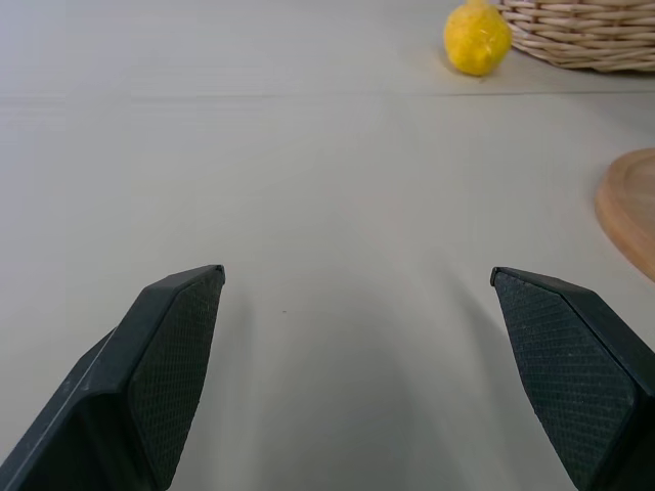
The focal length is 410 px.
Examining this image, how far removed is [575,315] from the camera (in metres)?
0.071

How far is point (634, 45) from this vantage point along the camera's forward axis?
0.294m

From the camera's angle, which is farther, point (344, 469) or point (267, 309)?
point (267, 309)

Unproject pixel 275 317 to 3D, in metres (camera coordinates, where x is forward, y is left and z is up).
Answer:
(0.131, 0.017, -0.023)

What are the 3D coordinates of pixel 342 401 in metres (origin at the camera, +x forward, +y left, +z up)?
(0.114, -0.004, -0.044)

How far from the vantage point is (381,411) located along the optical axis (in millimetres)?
113

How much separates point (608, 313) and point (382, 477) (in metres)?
0.065

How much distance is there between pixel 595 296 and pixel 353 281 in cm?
8.1

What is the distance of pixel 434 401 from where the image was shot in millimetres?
115

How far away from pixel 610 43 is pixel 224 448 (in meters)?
0.367

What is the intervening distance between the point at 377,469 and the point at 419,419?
0.019 meters

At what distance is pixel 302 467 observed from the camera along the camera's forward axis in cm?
9.9

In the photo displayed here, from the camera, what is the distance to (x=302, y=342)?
12.6 centimetres

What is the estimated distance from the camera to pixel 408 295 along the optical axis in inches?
5.66

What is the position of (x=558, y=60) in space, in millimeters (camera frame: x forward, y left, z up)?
(317, -184, 149)

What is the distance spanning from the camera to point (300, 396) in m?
0.114

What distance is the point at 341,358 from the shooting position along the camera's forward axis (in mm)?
124

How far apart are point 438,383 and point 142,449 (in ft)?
0.280

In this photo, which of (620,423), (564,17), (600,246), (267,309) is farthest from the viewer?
(564,17)

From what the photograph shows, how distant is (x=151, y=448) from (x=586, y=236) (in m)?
0.190

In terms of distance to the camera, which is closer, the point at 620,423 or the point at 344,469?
the point at 620,423

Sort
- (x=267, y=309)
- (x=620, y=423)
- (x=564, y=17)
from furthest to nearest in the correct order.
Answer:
(x=564, y=17) > (x=267, y=309) > (x=620, y=423)

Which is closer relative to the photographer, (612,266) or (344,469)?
(344,469)
